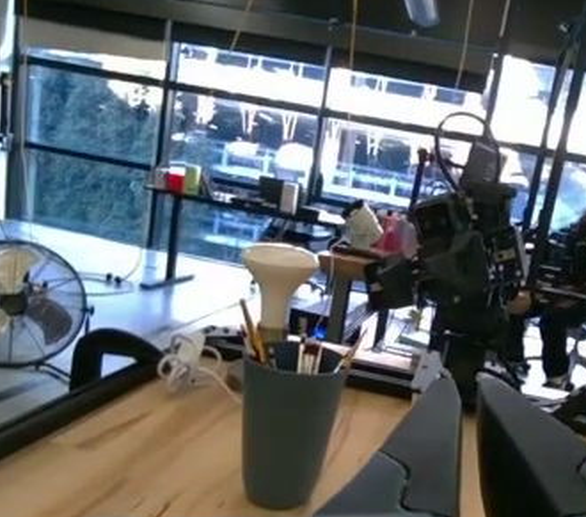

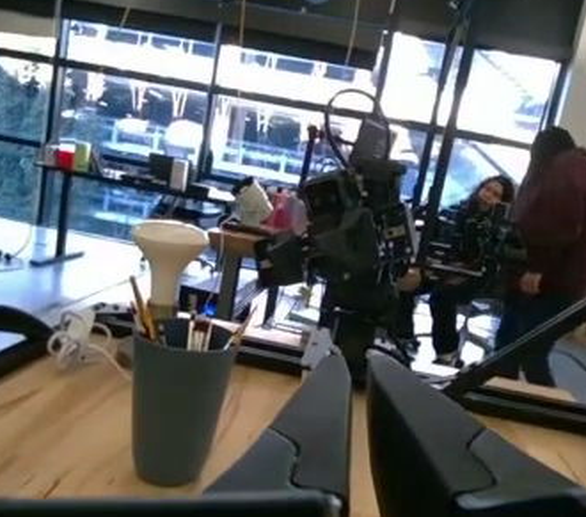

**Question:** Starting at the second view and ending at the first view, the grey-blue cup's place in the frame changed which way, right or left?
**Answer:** Right.

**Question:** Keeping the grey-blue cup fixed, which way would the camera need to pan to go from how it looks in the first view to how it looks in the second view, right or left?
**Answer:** Right.

